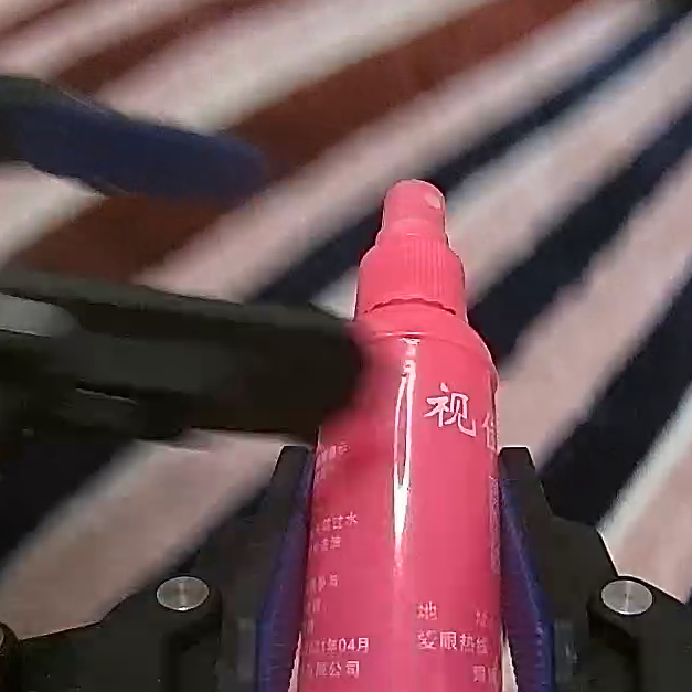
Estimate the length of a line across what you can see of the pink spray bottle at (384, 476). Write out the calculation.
Actual span: about 3.0 cm
Edge pixels: (309, 475), (499, 478)
Span in pixels = sqrt((499 - 309)^2 + (478 - 475)^2) = 190 px
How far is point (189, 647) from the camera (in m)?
0.070
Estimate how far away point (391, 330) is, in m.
0.116
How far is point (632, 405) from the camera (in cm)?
25.0
